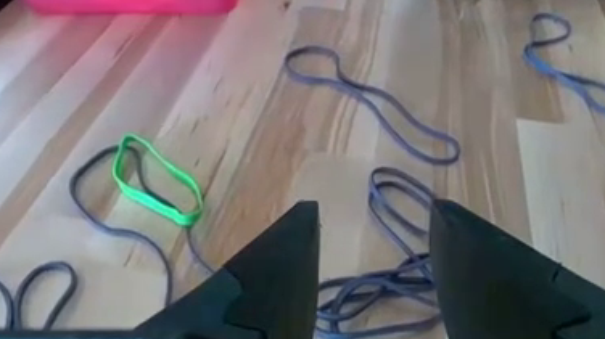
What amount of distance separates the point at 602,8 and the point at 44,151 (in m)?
0.448

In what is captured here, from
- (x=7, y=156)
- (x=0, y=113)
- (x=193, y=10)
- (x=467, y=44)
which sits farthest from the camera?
(x=193, y=10)

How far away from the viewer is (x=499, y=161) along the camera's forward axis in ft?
1.007

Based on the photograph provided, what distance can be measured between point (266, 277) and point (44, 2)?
418 mm

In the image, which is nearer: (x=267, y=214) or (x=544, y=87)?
(x=267, y=214)

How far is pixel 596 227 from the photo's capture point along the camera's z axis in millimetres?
272

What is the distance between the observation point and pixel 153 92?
0.356m

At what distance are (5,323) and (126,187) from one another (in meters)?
0.084

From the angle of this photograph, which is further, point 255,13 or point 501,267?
point 255,13

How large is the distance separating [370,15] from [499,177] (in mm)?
191

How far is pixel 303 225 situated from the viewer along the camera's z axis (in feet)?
0.300

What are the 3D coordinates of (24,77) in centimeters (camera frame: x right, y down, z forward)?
(-19.2, -6.4, 36.8)

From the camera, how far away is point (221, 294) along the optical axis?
0.219ft

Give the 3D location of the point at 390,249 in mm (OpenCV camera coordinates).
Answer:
(45, 41, 266)

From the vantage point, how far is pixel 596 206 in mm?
282

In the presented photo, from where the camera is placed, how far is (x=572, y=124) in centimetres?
32.9

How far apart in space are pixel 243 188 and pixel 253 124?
5.4cm

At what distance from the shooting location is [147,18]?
42.1 centimetres

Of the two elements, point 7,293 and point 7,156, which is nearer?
point 7,293

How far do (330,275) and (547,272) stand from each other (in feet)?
0.622

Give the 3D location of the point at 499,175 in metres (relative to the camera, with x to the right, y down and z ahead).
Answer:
(0.115, 0.004, 0.299)

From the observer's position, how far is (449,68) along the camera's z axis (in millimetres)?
372

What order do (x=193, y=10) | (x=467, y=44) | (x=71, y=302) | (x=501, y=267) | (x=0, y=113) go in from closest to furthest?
(x=501, y=267) < (x=71, y=302) < (x=0, y=113) < (x=467, y=44) < (x=193, y=10)
